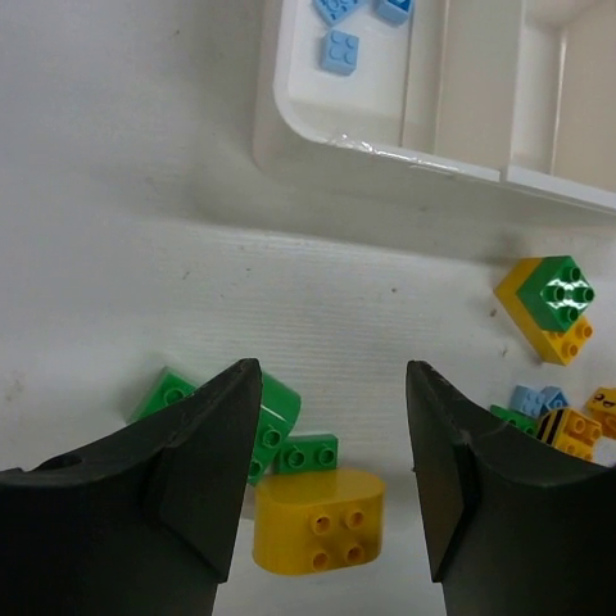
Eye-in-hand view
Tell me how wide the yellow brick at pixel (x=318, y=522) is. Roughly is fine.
6 cm.
